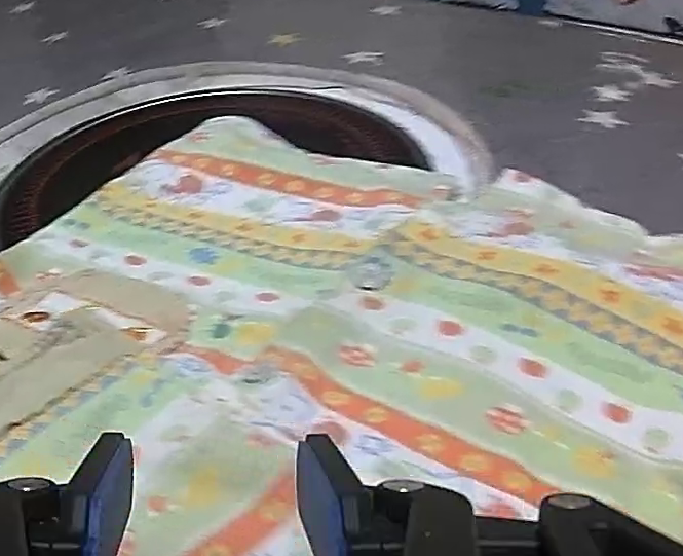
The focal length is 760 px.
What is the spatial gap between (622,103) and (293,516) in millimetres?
362

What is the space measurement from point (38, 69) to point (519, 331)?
0.444 meters

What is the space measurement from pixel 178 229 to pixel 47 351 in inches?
4.28

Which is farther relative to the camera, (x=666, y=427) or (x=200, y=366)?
(x=200, y=366)

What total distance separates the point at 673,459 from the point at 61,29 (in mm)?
613

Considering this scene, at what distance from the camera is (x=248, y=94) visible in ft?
1.600

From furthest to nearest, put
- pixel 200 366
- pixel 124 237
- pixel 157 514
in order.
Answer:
1. pixel 124 237
2. pixel 200 366
3. pixel 157 514

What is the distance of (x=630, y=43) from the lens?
556mm

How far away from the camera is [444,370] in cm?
26.4

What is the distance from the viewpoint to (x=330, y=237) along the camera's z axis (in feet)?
1.129

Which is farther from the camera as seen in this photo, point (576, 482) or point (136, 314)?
point (136, 314)

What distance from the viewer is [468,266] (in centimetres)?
30.5

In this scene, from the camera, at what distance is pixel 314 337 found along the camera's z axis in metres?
0.280

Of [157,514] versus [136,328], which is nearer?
[157,514]

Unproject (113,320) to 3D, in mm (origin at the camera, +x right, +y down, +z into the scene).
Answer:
(-91, 17, 297)

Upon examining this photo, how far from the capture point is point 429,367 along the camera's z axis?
266 mm

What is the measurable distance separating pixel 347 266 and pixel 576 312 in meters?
0.096

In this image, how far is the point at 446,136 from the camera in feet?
1.420

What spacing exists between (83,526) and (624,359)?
217 mm

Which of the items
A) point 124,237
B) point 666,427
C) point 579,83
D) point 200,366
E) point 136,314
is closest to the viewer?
point 666,427

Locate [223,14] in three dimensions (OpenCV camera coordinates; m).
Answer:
(-0.097, -0.226, 0.626)

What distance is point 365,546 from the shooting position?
96 millimetres

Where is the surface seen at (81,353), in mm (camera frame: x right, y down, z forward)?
(-93, 27, 263)
